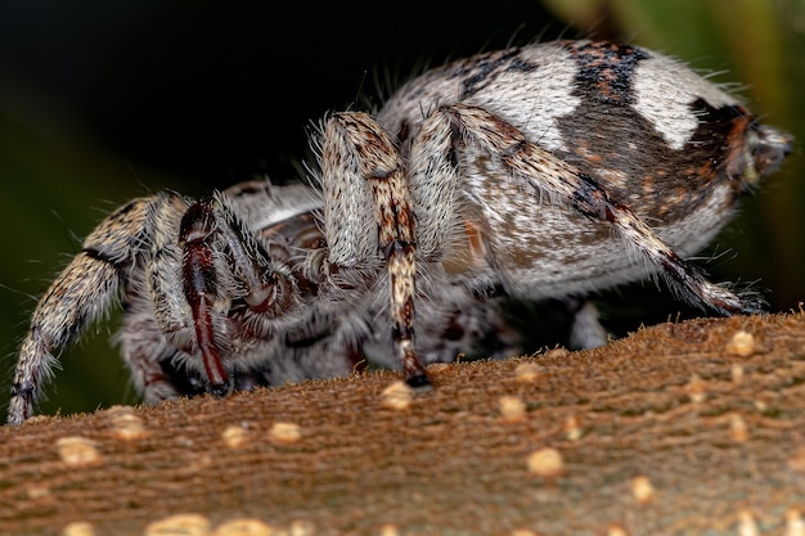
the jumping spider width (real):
0.4 cm
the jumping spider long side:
1.2 cm
